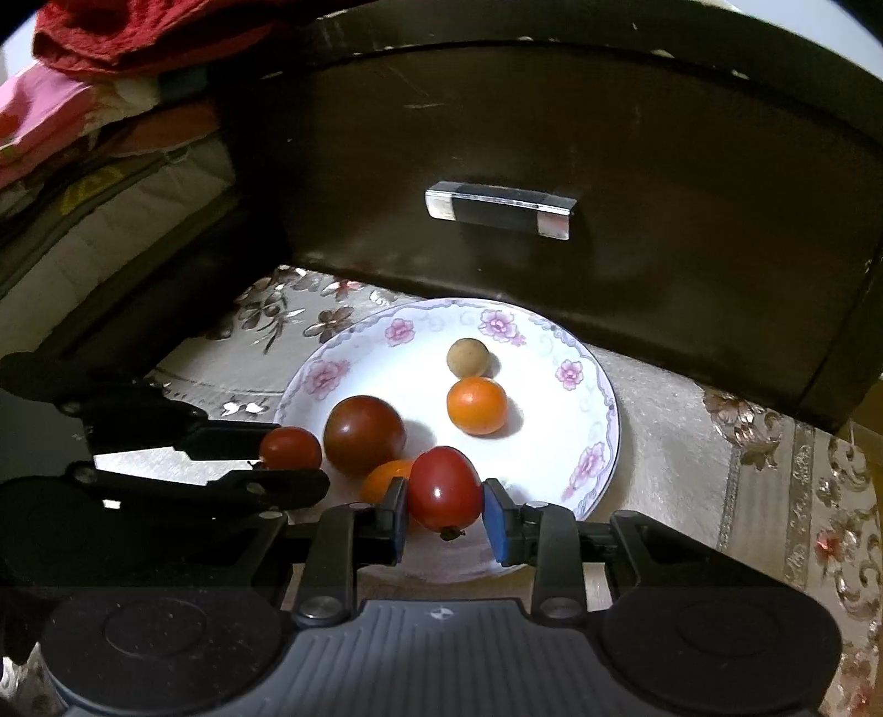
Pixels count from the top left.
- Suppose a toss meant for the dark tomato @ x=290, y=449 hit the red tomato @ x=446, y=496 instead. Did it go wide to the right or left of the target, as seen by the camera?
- Right.
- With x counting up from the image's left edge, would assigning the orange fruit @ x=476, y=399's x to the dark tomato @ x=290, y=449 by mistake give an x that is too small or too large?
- Too large.
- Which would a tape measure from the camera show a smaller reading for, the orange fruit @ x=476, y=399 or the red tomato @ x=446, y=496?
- The red tomato.
